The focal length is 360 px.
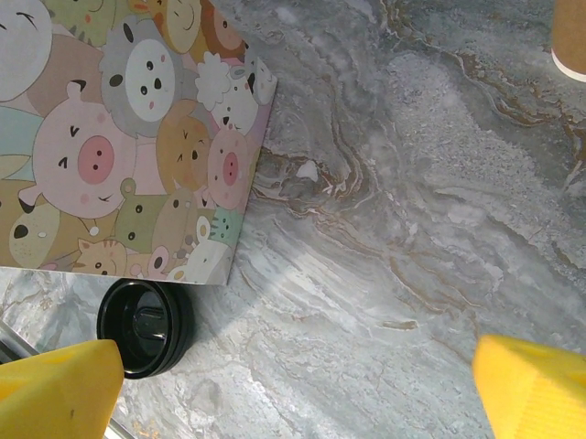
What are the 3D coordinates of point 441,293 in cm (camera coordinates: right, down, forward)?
(10.4, 5.2, 25.1)

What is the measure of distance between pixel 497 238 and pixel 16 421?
0.861 ft

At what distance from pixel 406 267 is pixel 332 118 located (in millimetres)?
146

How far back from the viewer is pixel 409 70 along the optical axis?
0.978 ft

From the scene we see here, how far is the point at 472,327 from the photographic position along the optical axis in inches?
9.41

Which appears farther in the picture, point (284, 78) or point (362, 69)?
point (284, 78)

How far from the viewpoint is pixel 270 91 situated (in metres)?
0.346

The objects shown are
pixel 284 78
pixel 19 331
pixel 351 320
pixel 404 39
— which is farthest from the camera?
pixel 19 331

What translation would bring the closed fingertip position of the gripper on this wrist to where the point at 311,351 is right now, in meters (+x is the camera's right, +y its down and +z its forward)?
(0.013, 0.069, 0.189)

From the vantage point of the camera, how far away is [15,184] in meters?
0.161

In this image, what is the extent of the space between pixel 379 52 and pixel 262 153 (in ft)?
0.455

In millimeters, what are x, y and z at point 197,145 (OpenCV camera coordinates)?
(-72, -55, 264)

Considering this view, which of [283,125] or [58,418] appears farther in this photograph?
[283,125]

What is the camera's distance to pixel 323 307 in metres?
0.286

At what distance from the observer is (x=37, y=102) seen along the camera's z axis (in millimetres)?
162

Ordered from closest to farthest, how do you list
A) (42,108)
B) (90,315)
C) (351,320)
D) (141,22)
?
(42,108), (141,22), (351,320), (90,315)

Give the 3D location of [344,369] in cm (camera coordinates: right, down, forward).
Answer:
(3.8, 11.3, 26.9)

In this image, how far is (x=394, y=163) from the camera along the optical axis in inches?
11.29

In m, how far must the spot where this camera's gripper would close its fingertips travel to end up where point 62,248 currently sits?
0.157

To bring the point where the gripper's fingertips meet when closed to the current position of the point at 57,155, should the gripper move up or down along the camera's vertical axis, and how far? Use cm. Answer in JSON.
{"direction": "up", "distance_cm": 6.7}

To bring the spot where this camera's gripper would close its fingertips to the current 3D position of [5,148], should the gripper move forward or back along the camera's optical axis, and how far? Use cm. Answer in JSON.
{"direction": "forward", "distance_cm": 6.2}

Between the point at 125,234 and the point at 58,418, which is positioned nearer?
the point at 58,418

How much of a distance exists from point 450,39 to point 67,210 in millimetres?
302

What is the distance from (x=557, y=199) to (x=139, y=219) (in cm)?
27.3

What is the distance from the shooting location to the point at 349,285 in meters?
0.281

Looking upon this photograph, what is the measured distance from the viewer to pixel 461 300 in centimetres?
24.5

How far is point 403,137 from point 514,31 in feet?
0.366
